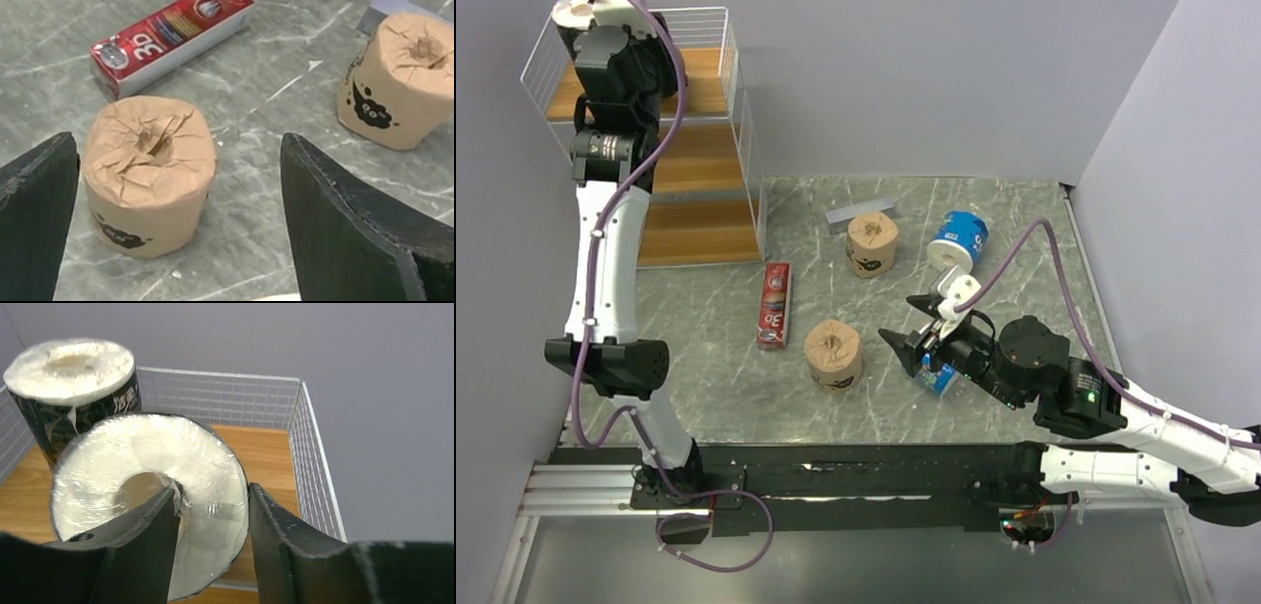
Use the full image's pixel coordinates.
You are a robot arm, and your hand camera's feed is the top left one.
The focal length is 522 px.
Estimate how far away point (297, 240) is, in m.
0.121
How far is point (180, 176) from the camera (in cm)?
39.7
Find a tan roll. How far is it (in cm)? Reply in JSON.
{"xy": [149, 174], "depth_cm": 39.2}
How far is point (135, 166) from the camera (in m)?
0.395
